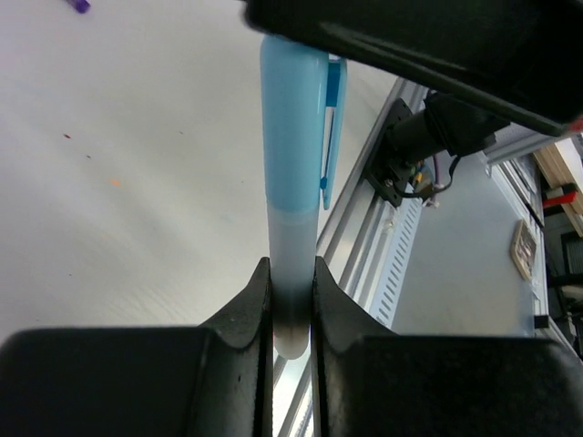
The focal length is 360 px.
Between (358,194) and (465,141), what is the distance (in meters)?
0.14

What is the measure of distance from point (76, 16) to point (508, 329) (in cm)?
70.2

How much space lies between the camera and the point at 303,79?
0.08 meters

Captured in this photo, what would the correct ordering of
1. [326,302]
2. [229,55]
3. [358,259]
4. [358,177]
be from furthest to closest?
1. [358,177]
2. [358,259]
3. [229,55]
4. [326,302]

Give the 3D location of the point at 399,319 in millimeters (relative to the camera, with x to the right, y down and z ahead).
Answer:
(118, 113, 409)

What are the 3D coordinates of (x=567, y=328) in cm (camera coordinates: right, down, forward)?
(258.5, 103.0, 337.3)

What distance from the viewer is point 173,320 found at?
0.798 feet

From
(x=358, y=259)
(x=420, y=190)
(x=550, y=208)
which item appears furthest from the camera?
(x=550, y=208)

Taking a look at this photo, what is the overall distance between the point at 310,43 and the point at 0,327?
0.709 ft

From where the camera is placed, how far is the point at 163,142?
0.909ft

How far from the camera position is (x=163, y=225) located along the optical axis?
25.8 cm

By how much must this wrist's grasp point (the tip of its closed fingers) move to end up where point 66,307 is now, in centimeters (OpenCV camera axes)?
(-13.2, 3.2, 5.6)

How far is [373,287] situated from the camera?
1.284ft

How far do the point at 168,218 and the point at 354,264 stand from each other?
0.670ft

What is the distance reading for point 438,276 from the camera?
1.622 feet

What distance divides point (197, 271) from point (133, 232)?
5.3 cm

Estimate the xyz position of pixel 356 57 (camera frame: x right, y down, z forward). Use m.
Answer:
(0.011, -0.031, 0.067)

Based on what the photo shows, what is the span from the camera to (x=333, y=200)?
0.39 meters

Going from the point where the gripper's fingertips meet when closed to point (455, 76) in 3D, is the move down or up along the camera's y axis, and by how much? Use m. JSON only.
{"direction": "up", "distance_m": 0.049}

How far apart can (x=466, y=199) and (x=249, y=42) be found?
46.6cm

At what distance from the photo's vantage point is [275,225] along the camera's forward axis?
0.10 metres

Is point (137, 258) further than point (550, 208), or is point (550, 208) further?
point (550, 208)

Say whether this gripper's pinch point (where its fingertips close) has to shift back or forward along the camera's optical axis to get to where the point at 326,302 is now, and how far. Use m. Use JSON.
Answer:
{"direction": "back", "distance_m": 0.053}

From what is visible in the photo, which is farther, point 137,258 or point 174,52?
point 174,52

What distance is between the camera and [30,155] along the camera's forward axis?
8.45 inches

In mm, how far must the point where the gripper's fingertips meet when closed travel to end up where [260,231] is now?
168
